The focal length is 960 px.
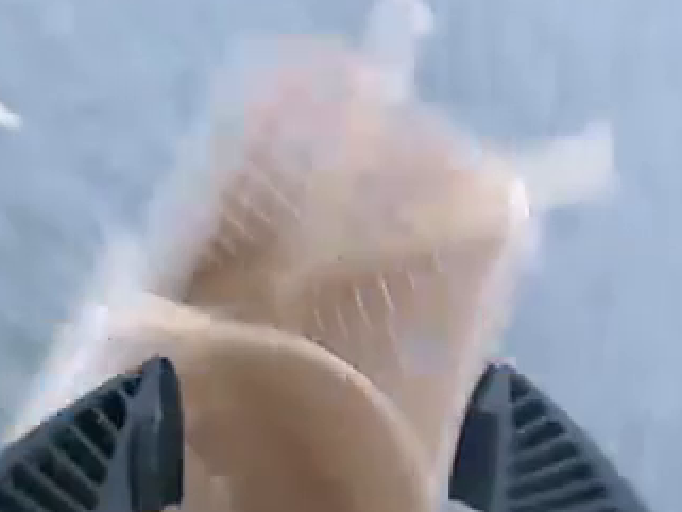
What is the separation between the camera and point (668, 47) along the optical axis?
50.1 centimetres

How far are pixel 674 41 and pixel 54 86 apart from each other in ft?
1.022

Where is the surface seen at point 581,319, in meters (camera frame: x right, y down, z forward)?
(0.104, 0.028, 0.438)

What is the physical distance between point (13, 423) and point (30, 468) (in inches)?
9.54

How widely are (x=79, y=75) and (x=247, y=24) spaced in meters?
0.078

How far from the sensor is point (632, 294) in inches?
17.85

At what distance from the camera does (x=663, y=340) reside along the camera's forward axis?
1.487 feet

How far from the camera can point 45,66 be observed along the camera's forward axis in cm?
37.1

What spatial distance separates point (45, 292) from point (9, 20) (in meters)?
0.112

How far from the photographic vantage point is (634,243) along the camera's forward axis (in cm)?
46.2

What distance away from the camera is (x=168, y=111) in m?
0.386

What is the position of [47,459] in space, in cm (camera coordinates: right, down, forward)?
(-3.3, 2.3, 10.7)

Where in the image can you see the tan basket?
(404, 215)

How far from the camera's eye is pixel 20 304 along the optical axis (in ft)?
1.124

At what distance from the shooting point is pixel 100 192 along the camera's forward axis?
36.6 cm
